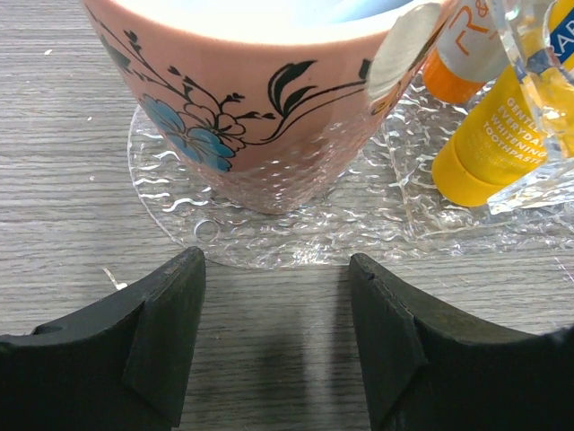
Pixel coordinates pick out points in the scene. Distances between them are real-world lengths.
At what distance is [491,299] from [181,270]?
0.120 meters

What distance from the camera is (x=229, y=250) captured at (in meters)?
0.153

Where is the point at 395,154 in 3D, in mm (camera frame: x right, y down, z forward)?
(49, -27, 174)

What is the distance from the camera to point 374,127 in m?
0.096

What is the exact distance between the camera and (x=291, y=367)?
0.139 m

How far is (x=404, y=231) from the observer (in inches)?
6.34

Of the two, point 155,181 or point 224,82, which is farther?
point 155,181

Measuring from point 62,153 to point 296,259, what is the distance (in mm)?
110

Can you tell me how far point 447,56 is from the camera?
0.159 meters

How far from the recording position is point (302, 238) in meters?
0.157

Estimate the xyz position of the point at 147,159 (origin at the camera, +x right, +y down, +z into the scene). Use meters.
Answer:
(-0.060, -0.024, 0.166)

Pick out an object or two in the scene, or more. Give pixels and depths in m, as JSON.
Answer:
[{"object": "tray", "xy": [169, 193], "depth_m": 0.161}, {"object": "cup", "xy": [260, 117], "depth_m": 0.073}]

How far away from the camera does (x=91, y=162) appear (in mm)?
164

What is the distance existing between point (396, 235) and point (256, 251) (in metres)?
0.058

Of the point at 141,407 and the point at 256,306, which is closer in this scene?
the point at 141,407

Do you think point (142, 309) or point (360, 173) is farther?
point (360, 173)

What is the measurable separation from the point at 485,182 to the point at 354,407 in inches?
3.66

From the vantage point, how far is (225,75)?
0.208ft
